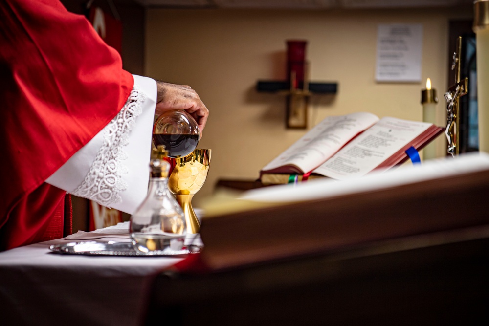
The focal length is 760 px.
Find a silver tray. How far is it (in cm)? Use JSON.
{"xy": [115, 249], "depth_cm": 117.9}
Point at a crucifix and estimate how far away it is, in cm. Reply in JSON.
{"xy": [454, 103], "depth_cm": 156.6}
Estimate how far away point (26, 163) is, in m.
1.275
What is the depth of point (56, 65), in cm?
131.0
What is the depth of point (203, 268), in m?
0.838
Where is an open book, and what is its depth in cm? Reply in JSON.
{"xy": [349, 147], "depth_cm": 182.7}
